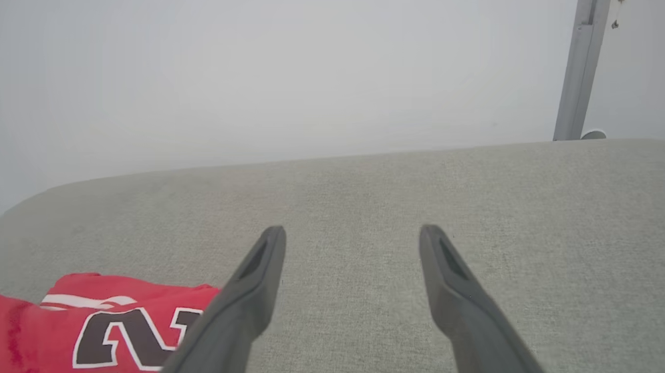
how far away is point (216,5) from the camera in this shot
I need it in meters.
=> 0.550
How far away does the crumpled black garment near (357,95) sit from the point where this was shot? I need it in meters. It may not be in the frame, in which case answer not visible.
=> not visible
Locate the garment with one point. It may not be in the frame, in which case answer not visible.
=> (65,345)
